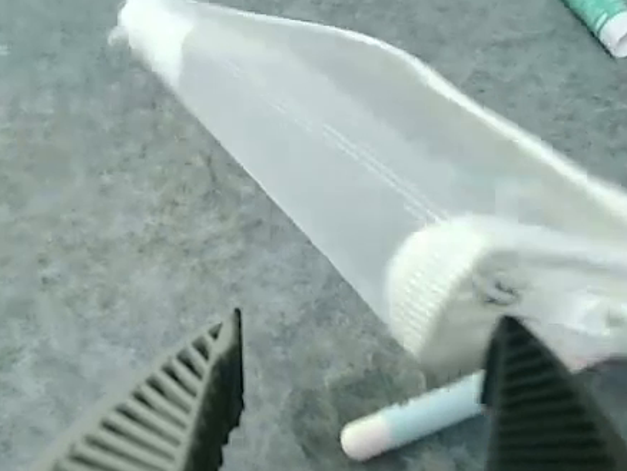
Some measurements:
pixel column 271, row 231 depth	246mm
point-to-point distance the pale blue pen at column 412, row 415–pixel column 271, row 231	87mm
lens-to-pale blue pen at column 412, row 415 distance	201mm
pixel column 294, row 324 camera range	225mm
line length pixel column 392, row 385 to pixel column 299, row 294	46mm
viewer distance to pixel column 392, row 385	212mm
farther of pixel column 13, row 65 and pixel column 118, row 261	pixel column 13, row 65
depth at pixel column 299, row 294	231mm
